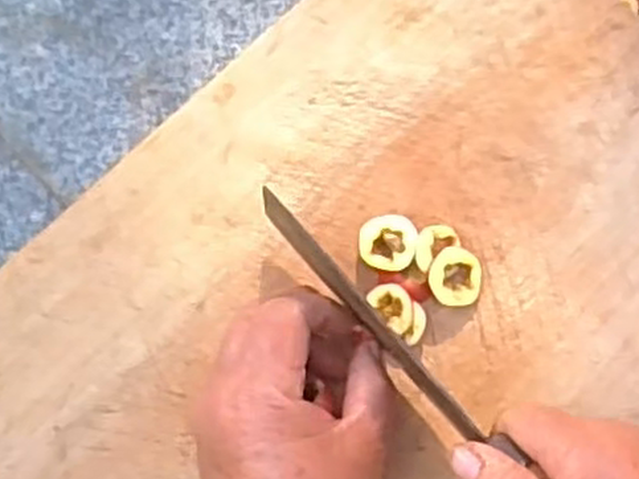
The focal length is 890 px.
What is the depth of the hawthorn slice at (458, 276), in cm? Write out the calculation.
Edges: (454, 245), (454, 308)
Real span ~ 3.1 cm
Span in the image = 308 - 245 = 63 px
Depth = focal length * real span / span in the image = 890 * 3.1 / 63 = 43.8 cm
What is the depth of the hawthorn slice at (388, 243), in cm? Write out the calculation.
Edges: (358, 241), (417, 241)
Real span ~ 2.9 cm
Span in the image = 417 - 358 = 59 px
Depth = focal length * real span / span in the image = 890 * 2.9 / 59 = 43.7 cm
